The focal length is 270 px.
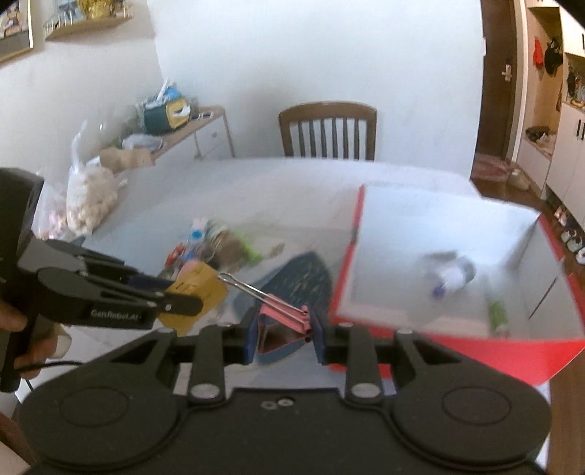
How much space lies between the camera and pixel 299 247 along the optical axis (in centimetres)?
43.1

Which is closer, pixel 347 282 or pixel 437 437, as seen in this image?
pixel 437 437

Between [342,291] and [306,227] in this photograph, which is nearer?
[342,291]

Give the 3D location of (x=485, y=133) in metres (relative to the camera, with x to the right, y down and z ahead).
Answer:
(2.082, -1.222, 2.092)

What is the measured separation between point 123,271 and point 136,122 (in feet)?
3.660

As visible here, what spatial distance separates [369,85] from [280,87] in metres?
0.416

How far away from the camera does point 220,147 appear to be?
128.9 centimetres

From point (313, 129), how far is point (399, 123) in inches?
16.23

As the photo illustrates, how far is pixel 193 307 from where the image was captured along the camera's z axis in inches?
8.26

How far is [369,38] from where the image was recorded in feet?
2.830

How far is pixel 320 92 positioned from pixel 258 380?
3.976 feet

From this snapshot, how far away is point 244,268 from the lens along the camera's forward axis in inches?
16.16

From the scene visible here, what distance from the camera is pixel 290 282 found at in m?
0.378

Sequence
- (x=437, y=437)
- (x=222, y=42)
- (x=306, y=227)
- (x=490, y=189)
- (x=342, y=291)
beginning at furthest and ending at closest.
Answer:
(x=490, y=189) > (x=222, y=42) > (x=306, y=227) > (x=342, y=291) > (x=437, y=437)

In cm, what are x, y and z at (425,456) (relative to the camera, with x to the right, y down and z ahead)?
(2.6, 3.8, 3.5)

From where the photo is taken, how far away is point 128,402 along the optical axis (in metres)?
0.047

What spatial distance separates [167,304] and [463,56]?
1.363m

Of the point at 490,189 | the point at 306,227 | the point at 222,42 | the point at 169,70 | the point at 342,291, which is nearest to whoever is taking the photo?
the point at 342,291

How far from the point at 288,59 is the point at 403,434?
133.3cm

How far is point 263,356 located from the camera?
296 mm

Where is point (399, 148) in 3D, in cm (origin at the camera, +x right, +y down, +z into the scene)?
(54.4, -49.3, 117.7)

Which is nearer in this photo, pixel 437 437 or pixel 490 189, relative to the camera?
pixel 437 437

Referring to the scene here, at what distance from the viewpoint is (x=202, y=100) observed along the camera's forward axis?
1248 millimetres
